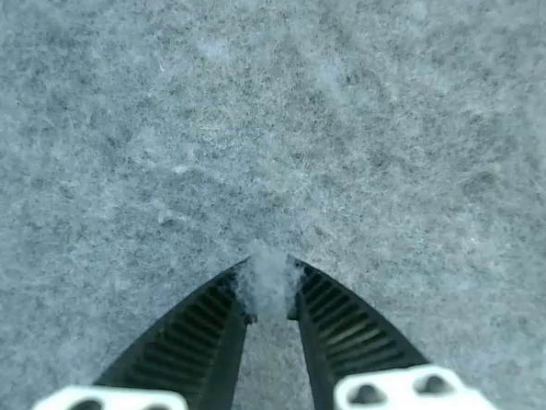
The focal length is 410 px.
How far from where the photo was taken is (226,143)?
140mm

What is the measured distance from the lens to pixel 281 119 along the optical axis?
139mm

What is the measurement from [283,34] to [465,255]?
9.4cm

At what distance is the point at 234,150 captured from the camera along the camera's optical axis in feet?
0.458

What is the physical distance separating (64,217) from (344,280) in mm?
97

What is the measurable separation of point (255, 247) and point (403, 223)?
49mm

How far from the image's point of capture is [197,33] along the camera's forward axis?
0.470 ft

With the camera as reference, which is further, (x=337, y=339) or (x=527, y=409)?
(x=527, y=409)

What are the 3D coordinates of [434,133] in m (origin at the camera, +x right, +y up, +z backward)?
(0.053, 0.023, -0.135)

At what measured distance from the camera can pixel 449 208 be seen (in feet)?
0.436

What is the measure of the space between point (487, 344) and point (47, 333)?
0.470 feet

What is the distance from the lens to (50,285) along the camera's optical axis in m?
0.142

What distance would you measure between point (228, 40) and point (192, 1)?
0.019m

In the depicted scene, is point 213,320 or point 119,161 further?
point 119,161

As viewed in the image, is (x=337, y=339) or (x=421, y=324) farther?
(x=421, y=324)

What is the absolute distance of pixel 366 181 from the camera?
5.33 inches

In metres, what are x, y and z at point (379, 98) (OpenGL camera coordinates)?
(0.035, 0.035, -0.136)

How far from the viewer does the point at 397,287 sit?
13.3cm

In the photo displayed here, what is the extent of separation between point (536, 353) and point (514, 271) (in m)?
0.026

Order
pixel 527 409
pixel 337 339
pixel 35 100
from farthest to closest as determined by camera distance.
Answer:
pixel 35 100, pixel 527 409, pixel 337 339

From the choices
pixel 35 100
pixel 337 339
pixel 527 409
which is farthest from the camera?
pixel 35 100

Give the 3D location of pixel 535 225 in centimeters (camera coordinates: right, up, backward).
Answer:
(8.3, -0.7, -13.0)

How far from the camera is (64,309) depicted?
0.141m
